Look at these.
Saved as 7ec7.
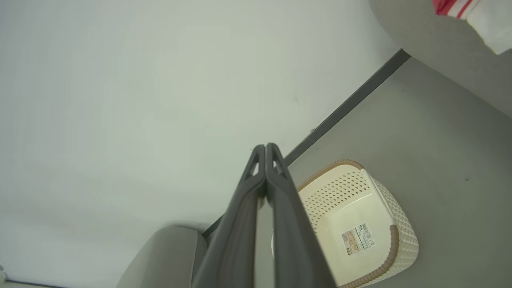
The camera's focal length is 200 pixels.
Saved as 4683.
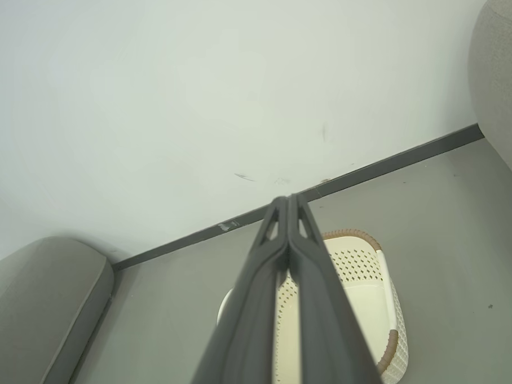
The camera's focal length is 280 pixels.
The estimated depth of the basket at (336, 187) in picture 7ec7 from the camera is 50.0 cm.
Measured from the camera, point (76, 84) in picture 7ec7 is 52.1 cm away.
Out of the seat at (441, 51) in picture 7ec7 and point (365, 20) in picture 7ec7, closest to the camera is the seat at (441, 51) in picture 7ec7.
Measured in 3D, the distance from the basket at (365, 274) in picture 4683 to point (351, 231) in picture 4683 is 11.0 cm.
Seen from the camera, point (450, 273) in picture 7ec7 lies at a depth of 31.4 cm.
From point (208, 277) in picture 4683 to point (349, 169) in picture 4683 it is 50.7 cm.
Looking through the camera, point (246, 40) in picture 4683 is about 49.7 cm away.
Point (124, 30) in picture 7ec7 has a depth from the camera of 44.4 cm.
